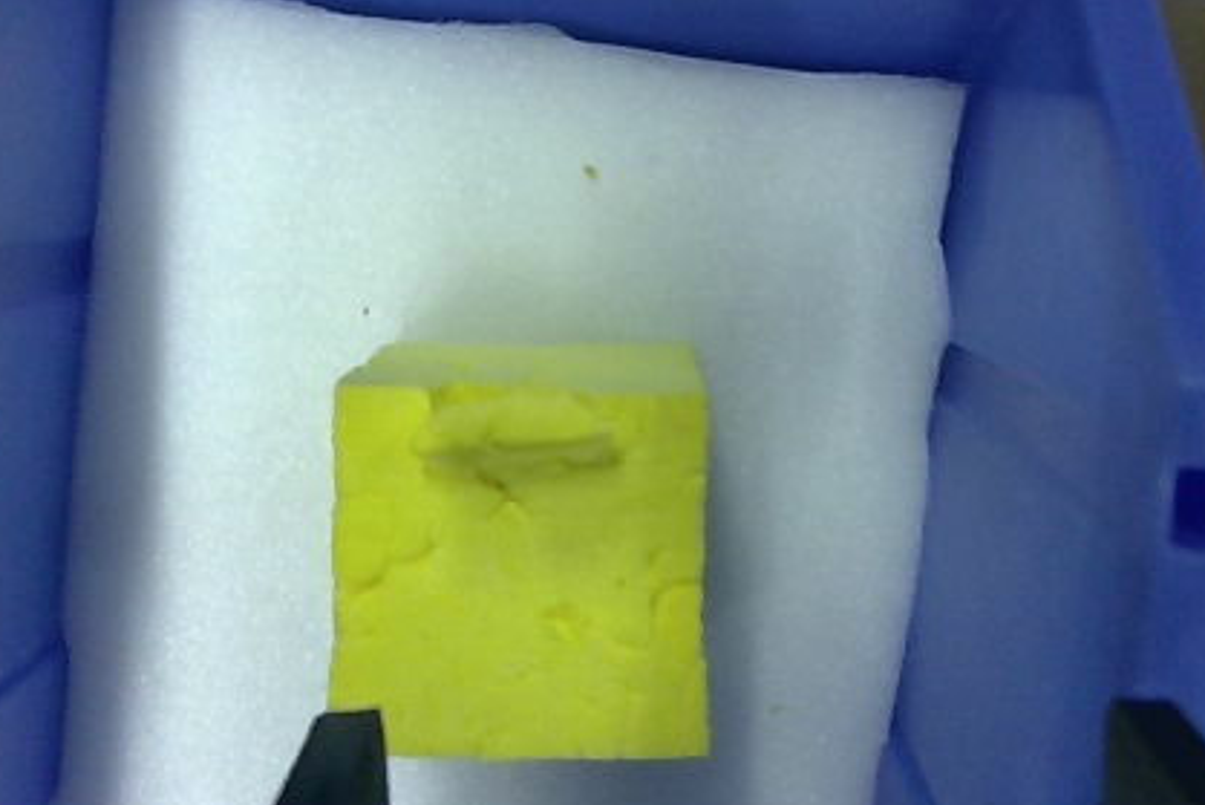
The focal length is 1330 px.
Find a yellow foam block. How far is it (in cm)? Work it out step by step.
Pixel: (520, 486)
Edge pixels: (335, 551), (701, 551)
Span in pixels = 701 - 335 = 366 px
Physical span ≈ 5.6 cm
Distance from the camera = focal length × physical span / span in pixels = 1330 × 5.6 / 366 = 20.3 cm
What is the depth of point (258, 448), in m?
0.266
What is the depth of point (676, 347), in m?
0.258
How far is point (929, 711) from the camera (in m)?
0.250
